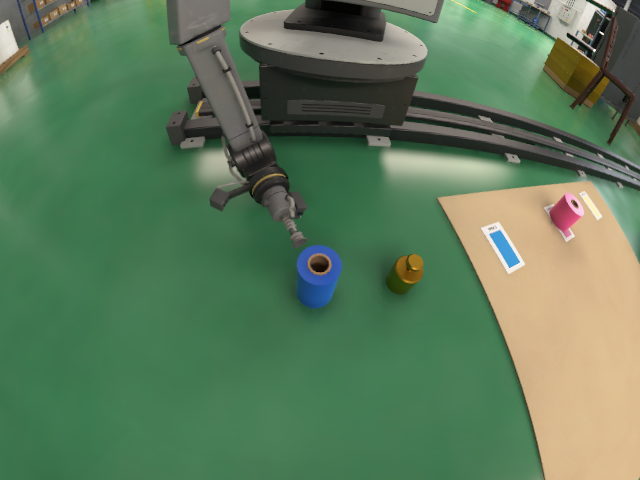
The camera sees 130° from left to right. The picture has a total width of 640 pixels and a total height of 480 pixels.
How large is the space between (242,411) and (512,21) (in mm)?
8825

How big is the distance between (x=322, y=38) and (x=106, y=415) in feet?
2.570

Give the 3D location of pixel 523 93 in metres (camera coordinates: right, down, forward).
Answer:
(1.122, -0.807, 1.127)

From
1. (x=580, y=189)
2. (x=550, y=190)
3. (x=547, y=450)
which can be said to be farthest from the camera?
(x=580, y=189)

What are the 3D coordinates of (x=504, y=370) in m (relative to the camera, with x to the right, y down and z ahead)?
(0.335, 0.237, 0.399)

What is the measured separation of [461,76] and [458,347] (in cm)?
121.2

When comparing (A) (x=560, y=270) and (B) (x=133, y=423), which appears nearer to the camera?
(B) (x=133, y=423)

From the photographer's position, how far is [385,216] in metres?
0.553

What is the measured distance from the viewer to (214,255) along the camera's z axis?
474mm

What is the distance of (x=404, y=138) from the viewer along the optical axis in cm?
68.3

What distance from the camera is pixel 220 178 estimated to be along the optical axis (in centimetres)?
56.9

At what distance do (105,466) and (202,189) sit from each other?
562 millimetres

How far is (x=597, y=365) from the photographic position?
0.390 meters

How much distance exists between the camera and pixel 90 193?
52.2 centimetres

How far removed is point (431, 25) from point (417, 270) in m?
2.212

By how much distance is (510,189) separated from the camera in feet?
2.115

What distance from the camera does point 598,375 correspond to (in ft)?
1.234

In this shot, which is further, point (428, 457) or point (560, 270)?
point (560, 270)

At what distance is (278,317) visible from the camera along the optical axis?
0.429m

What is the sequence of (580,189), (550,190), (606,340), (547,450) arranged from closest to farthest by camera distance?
(547,450) → (606,340) → (550,190) → (580,189)

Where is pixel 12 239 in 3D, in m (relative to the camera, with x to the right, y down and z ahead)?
(-0.811, -0.001, 0.426)

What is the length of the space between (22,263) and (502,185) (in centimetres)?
125.1

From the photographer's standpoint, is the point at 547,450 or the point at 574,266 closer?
the point at 547,450
